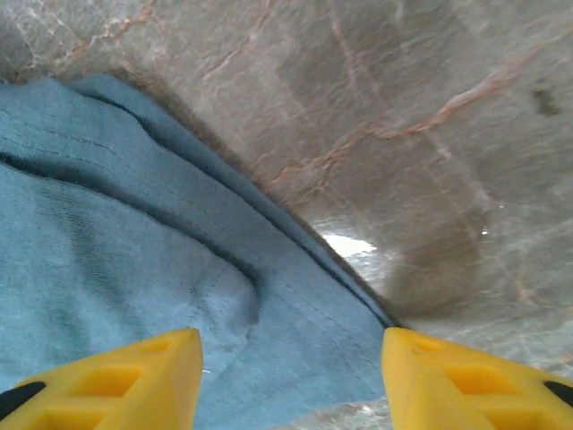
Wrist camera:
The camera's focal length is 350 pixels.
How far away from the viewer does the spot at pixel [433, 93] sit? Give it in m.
0.074 m.
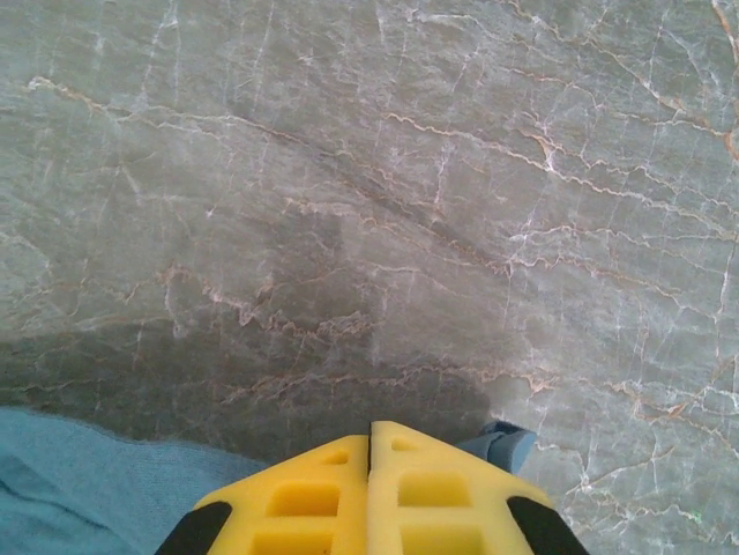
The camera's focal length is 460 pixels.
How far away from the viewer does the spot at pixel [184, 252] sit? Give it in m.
0.168 m.
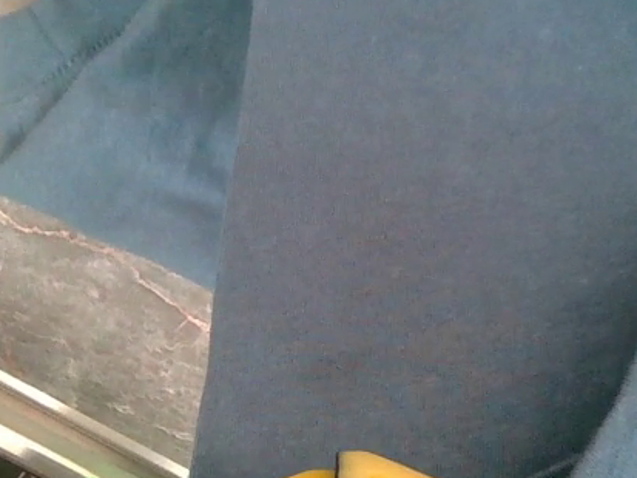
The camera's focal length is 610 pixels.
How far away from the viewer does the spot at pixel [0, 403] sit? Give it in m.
0.206 m.
